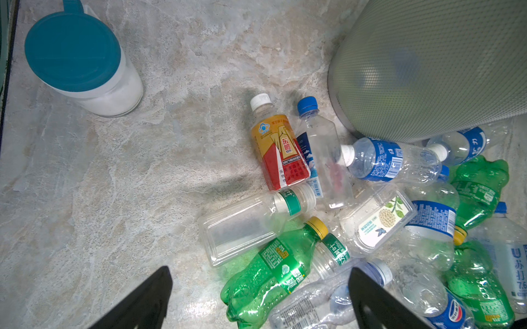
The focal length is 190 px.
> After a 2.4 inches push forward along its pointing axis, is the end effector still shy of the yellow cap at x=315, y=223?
yep
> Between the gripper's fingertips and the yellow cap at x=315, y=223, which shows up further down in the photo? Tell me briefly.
The gripper's fingertips are further down in the photo.
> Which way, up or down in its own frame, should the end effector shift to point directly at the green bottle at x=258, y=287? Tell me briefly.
It's down.
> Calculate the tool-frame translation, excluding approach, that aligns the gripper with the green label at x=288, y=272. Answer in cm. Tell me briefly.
The gripper should go 3.6 centimeters right and 11.5 centimeters down.
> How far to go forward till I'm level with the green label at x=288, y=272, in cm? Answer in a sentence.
For the fingertips to be even with the green label at x=288, y=272, the arm must advance 8.5 centimeters.
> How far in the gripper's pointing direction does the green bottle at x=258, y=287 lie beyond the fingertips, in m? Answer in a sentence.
Along the gripper's pointing direction, the green bottle at x=258, y=287 lies ahead of the fingertips by 0.078 meters.
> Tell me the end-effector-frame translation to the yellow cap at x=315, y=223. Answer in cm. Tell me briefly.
Go 8.1 centimeters right, 9.0 centimeters down and 13.6 centimeters forward.
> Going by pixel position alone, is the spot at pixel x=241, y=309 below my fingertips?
Yep.
